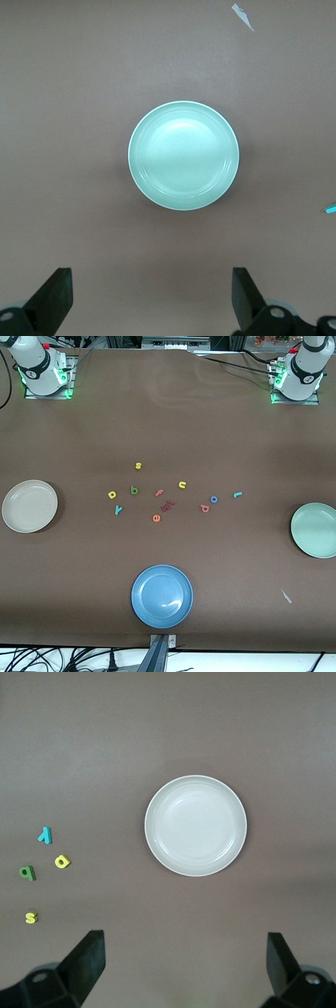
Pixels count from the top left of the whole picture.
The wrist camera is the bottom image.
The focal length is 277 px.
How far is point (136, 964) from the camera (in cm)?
61.3
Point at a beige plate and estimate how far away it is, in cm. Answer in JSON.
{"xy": [195, 825], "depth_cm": 55.8}
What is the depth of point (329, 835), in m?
0.561
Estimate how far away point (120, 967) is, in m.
0.615
